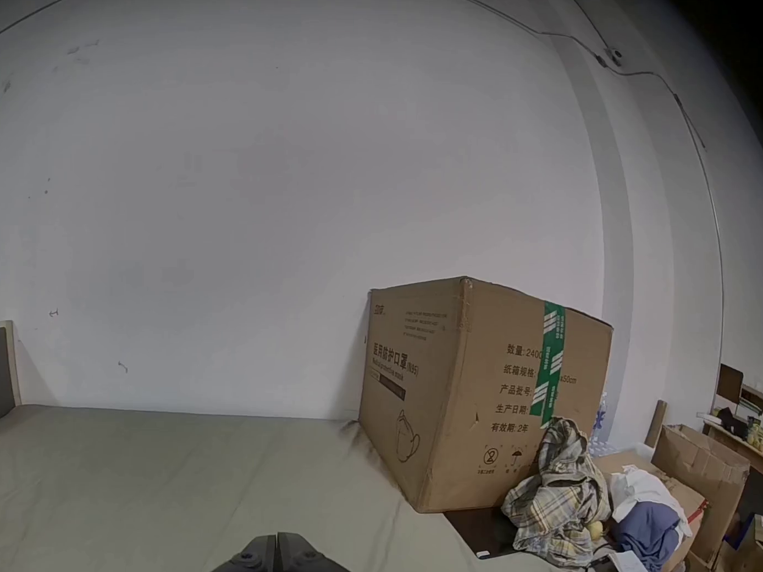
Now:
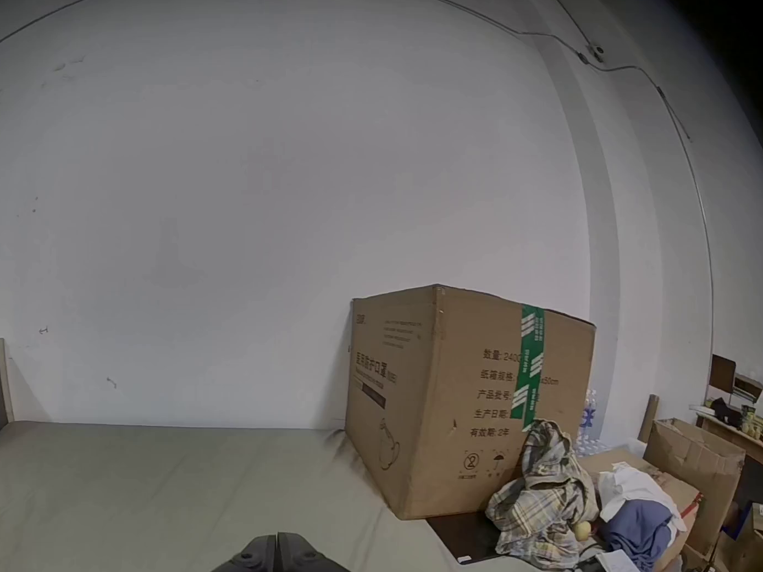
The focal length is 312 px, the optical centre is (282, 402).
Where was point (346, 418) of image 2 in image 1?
[360, 409]
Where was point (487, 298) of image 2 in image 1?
[512, 293]
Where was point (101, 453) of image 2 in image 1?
[111, 439]
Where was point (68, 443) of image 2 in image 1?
[77, 428]
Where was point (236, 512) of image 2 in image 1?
[252, 501]
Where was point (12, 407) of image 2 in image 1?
[19, 390]
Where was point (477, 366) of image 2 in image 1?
[500, 361]
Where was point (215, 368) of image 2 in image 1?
[229, 355]
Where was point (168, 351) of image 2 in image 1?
[182, 336]
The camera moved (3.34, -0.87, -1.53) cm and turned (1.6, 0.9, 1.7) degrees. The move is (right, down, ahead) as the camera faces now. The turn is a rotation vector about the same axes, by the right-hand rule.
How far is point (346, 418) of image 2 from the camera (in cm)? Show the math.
In image 1: (360, 409)
Lens distortion: small
With the camera's turn undone = (360, 409) rotated by (-1.6, -0.9, -1.7) degrees = (355, 415)
Shift in x = 355 − 346 = 9 px, too small to triangulate
Estimated depth ≈ 118.0 cm
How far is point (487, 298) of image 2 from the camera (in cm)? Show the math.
In image 1: (512, 293)
Lens distortion: too large to triangulate
Estimated depth ≈ 51.2 cm
